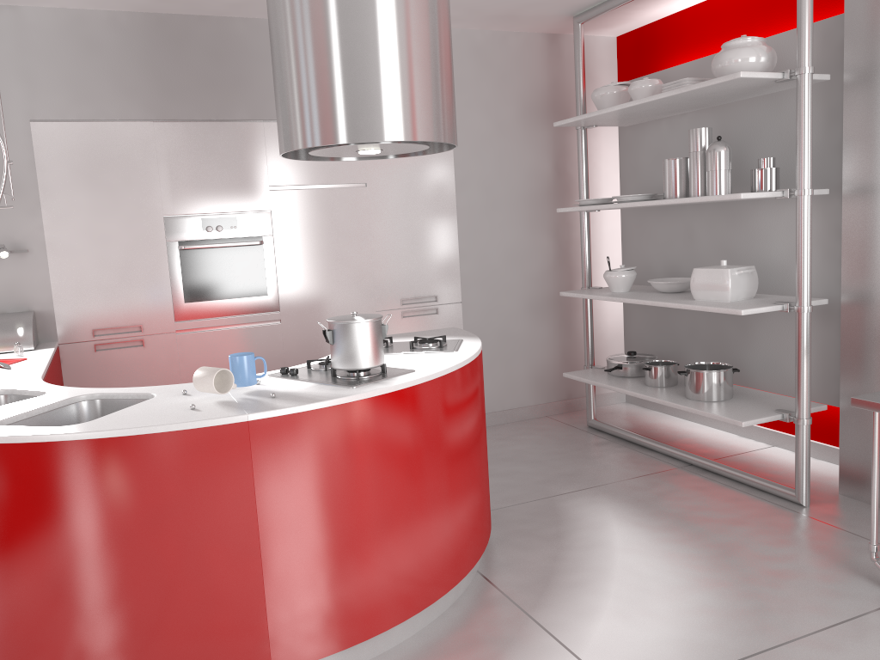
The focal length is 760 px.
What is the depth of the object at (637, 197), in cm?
417.8
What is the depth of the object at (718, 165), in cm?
355.5
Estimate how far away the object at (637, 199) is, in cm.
417.9
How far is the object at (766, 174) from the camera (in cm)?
355.2
